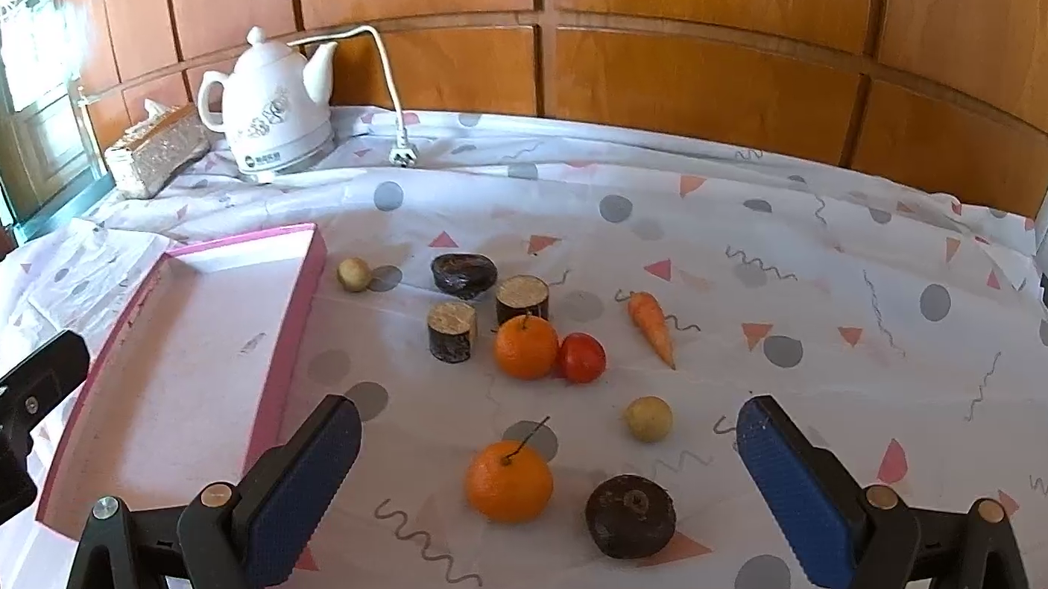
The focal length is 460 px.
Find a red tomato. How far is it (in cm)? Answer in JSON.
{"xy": [580, 355], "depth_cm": 26.6}
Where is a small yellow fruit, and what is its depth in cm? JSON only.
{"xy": [651, 419], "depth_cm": 23.3}
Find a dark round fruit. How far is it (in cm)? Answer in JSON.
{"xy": [630, 510], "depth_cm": 18.6}
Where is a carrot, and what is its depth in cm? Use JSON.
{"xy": [646, 315], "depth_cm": 30.6}
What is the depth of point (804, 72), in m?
0.430
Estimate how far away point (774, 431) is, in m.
0.086
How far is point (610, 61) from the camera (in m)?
0.493
